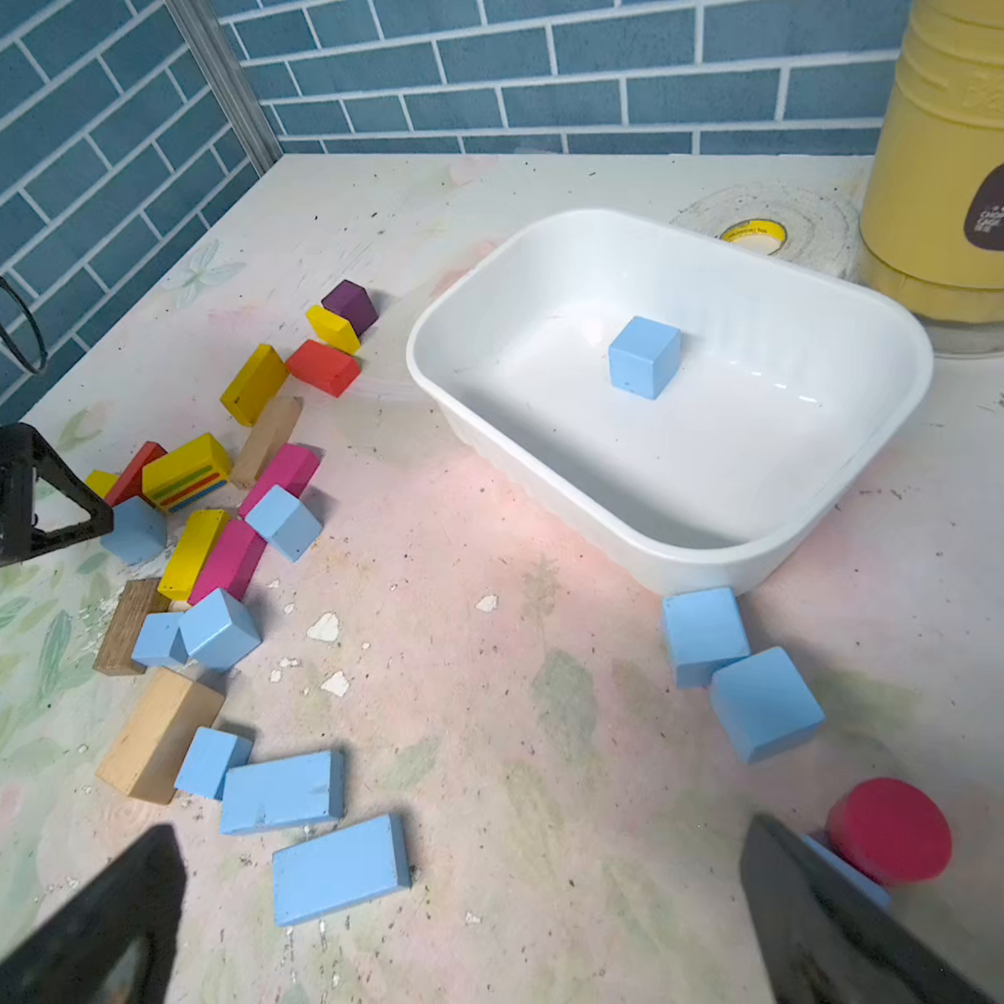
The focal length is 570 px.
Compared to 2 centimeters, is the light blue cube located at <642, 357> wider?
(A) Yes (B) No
(A)
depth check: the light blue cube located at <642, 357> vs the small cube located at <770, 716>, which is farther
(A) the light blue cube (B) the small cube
(A)
